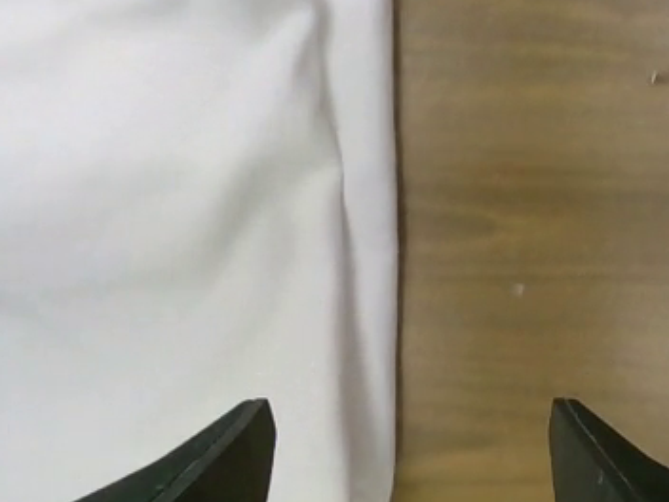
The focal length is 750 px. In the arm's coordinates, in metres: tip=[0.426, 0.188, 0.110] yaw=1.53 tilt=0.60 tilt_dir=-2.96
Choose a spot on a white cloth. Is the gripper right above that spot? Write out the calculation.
White cloth: pixel (111, 141)
Spot straight below the gripper: (463, 297)
Error right in the image ≈ -0.109 m
Error up in the image ≈ 0.050 m
Image right, in the arm's axes = (cos(yaw), sin(yaw)) = (cos(1.53), sin(1.53)) = (0.041, 0.999)
Image up, in the arm's axes = (-sin(yaw), cos(yaw)) = (-0.999, 0.041)
Move = error right × image right + error up × image up = -0.109 × (0.041, 0.999) + 0.050 × (-0.999, 0.041) = (-0.054, -0.107) m
Goal = tip + move = (0.426, 0.188) + (-0.054, -0.107) = (0.372, 0.081) m
Length of the move = √((-0.054)² + (-0.107)²) = 0.120 m
Lined up (within 0.02 m)? 0.120 ≥ 0.02, so no
